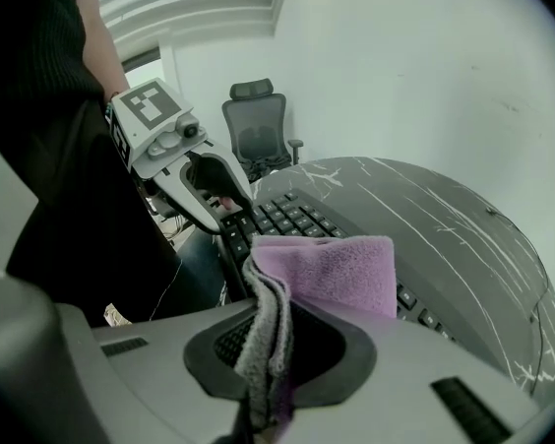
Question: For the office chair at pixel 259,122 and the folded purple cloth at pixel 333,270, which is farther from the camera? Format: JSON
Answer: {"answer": "office chair"}

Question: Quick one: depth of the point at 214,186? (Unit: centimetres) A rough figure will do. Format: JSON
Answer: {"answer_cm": 22}

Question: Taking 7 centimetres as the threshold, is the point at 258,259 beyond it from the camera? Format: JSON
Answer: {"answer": true}

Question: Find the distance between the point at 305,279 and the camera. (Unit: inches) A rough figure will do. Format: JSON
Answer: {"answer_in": 4}

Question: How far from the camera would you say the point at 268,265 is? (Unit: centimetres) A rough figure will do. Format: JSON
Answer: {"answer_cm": 12}

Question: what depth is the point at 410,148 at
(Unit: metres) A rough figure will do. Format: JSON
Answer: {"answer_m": 0.41}

